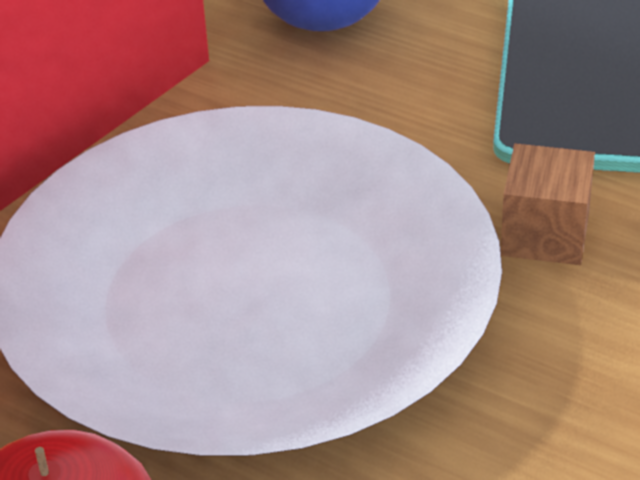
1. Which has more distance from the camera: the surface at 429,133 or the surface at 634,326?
surface at 429,133
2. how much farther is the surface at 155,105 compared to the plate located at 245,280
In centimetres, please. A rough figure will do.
9
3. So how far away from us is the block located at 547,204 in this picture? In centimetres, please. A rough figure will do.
61
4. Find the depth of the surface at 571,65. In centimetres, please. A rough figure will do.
71
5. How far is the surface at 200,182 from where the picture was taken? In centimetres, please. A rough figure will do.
66
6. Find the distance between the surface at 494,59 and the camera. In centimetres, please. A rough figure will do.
73
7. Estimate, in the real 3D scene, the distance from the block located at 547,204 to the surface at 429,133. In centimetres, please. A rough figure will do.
10
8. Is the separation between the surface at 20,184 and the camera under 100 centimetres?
yes
